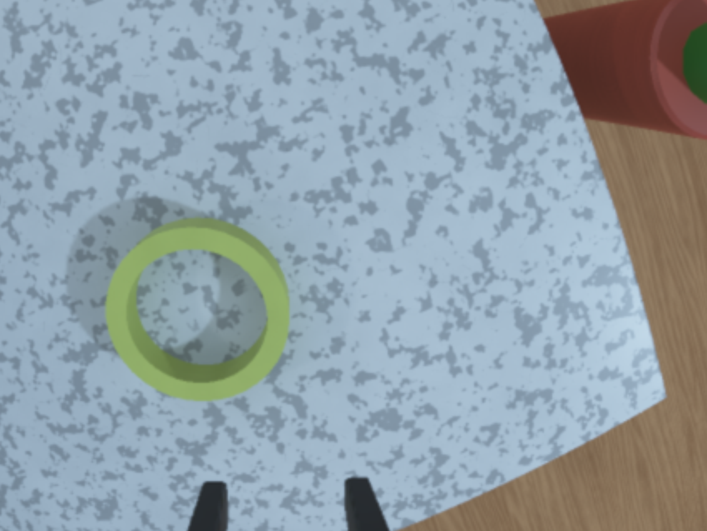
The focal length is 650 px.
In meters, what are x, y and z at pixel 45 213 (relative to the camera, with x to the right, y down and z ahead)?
(-0.172, -0.028, 0.332)

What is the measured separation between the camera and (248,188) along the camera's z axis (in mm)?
340

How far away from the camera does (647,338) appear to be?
39.0 cm

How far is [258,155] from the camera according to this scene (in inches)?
13.19

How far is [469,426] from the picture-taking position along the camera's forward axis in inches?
15.50

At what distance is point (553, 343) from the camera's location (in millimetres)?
383

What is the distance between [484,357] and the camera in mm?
381

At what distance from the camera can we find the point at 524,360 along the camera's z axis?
1.260 feet

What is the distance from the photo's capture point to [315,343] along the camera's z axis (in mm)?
368

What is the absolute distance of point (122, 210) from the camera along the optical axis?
13.23 inches
